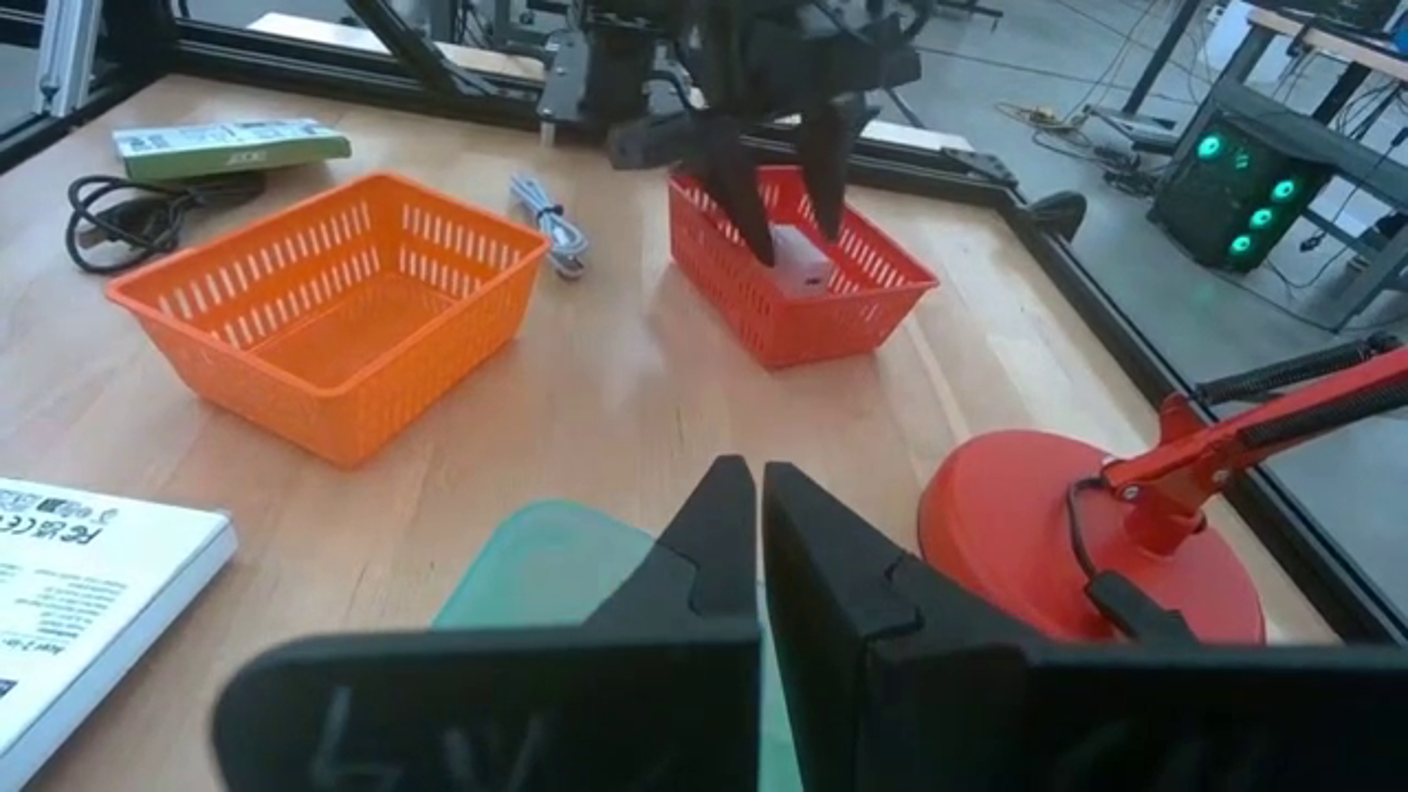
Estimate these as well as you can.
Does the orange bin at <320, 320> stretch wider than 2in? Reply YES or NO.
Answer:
YES
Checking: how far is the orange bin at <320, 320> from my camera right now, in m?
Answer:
0.365m
